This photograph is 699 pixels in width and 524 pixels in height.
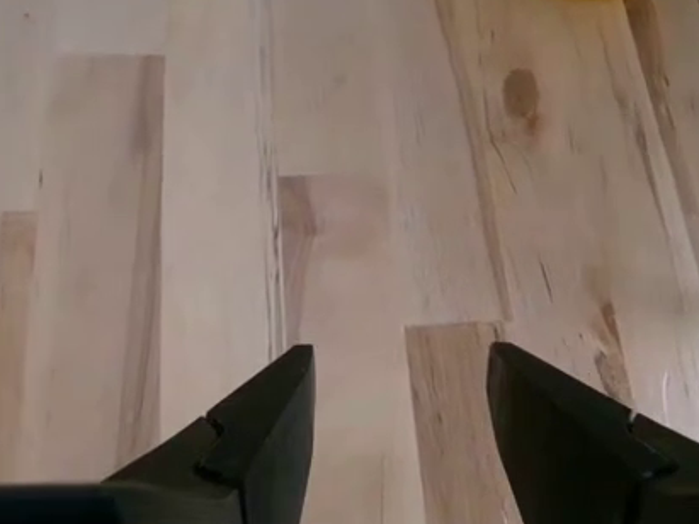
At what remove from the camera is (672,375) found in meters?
0.216

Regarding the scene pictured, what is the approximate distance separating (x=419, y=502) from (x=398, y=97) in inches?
6.44

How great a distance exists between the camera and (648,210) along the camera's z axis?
24.0 cm

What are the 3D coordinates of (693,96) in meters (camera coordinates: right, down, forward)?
(0.165, -0.080, 0.264)

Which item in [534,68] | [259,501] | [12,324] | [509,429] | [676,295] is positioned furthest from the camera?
[534,68]

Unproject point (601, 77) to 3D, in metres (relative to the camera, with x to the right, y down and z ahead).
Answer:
(0.119, -0.087, 0.261)

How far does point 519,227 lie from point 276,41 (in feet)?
0.434

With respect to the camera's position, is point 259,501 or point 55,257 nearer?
point 259,501

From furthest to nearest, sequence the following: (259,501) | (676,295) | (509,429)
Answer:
(676,295), (509,429), (259,501)

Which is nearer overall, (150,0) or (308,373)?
(308,373)

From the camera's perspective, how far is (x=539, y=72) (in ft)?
0.842

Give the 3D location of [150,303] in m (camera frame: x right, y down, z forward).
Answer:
(-0.072, 0.015, 0.201)

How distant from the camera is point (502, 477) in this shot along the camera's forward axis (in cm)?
19.5

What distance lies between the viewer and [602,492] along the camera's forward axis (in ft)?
0.212

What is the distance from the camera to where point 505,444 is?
0.094 metres

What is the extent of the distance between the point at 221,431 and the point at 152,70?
0.203 metres

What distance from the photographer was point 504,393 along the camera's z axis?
9.4 cm

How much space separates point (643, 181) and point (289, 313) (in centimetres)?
16.7

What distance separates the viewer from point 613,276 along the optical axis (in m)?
0.227

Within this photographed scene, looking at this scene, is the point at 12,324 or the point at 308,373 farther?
the point at 12,324

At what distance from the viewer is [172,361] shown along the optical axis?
195 millimetres
